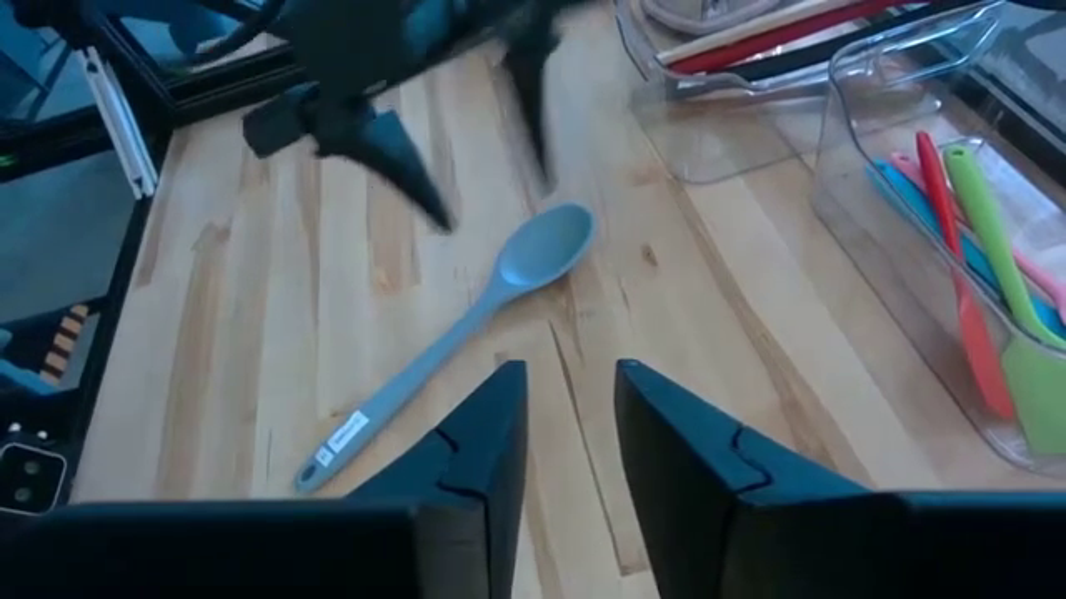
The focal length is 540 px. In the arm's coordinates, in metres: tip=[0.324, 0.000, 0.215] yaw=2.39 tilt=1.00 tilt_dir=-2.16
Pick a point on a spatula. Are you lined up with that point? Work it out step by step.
Spatula: pixel (1035, 371)
Where the gripper would land, going straight down: (652, 569)
Error right in the image ~ 0.217 m
Error up in the image ~ 0.090 m
Image right, in the arm's axes = (cos(yaw), sin(yaw)) = (cos(2.39), sin(2.39)) = (-0.731, 0.683)
Image up, in the arm's axes = (-sin(yaw), cos(yaw)) = (-0.683, -0.731)
Move = error right * image right + error up * image up = 0.217 * (-0.731, 0.683) + 0.090 * (-0.683, -0.731) = (-0.220, 0.082) m
Goal = tip + move = (0.324, 0.000) + (-0.220, 0.082) = (0.104, 0.082) m
Distance to move = sqrt((-0.220)**2 + 0.082**2) = 0.235 m
Lined up (within 0.02 m)? 0.235 >= 0.02, so no
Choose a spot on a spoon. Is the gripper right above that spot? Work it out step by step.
Spoon: pixel (545, 247)
Where the gripper would land, going straight down: (652, 569)
Error right in the image ~ -0.051 m
Error up in the image ~ 0.217 m
Image right, in the arm's axes = (cos(yaw), sin(yaw)) = (cos(2.39), sin(2.39)) = (-0.731, 0.683)
Image up, in the arm's axes = (-sin(yaw), cos(yaw)) = (-0.683, -0.731)
Move = error right * image right + error up * image up = -0.051 * (-0.731, 0.683) + 0.217 * (-0.683, -0.731) = (-0.111, -0.193) m
Goal = tip + move = (0.324, 0.000) + (-0.111, -0.193) = (0.213, -0.193) m
Distance to move = sqrt((-0.111)**2 + (-0.193)**2) = 0.223 m
Lined up (within 0.02 m)? 0.223 >= 0.02, so no
